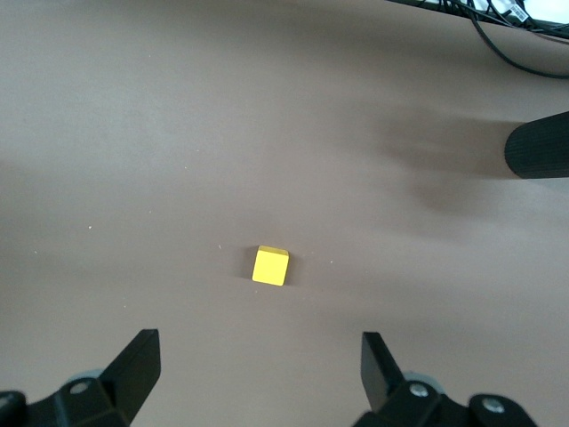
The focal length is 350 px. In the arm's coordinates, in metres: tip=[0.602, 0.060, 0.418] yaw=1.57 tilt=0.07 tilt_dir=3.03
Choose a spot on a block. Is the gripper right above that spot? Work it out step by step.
Block: pixel (270, 266)
Going straight down, the gripper lands at: (276, 238)
Error right in the picture ≈ -0.008 m
Error up in the picture ≈ -0.038 m
Picture right, in the arm's axes = (cos(yaw), sin(yaw)) = (cos(1.57), sin(1.57)) = (0.001, 1.000)
Picture up, in the arm's axes = (-sin(yaw), cos(yaw)) = (-1.000, 0.001)
Move = error right · picture right + error up · picture up = -0.008 · (0.001, 1.000) + (-0.038) · (-1.000, 0.001) = (0.038, -0.008) m
New position = tip + move = (0.602, 0.060) + (0.038, -0.008) = (0.640, 0.052) m
Length of the move = √(0.038² + (-0.008)²) = 0.039 m
Lined up (within 0.02 m)? 0.039 ≥ 0.02, so no
